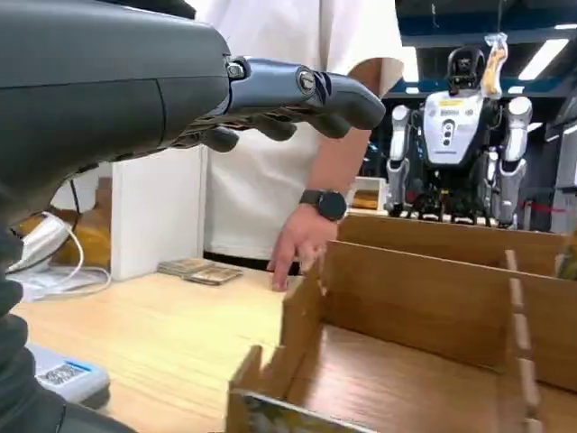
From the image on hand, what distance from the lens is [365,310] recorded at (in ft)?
0.738

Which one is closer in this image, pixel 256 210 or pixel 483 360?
pixel 483 360

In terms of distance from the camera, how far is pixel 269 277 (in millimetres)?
621

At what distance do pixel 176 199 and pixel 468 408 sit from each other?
21.19 inches

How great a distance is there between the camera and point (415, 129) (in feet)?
7.091

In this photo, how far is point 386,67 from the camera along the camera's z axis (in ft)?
2.094

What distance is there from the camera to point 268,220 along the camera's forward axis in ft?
2.267

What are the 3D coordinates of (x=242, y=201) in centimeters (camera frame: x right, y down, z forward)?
(-8.2, -2.6, 69.2)

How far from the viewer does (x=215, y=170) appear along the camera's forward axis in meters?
0.700

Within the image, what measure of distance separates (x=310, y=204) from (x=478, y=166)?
1717 millimetres

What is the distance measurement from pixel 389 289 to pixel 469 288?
4.0 cm

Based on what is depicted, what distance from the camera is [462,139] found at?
6.386ft

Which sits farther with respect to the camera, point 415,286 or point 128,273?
point 128,273

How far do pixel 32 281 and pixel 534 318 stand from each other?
55.0 centimetres

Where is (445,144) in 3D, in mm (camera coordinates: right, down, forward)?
(790, -360, 1985)

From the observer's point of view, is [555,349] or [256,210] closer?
[555,349]

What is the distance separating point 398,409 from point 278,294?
37.2cm

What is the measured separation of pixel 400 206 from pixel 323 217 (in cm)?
176.3

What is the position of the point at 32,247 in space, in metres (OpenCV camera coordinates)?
(-0.367, 0.045, 0.546)

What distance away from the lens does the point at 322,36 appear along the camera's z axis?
0.639m

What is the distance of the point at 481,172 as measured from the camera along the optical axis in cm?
200.8
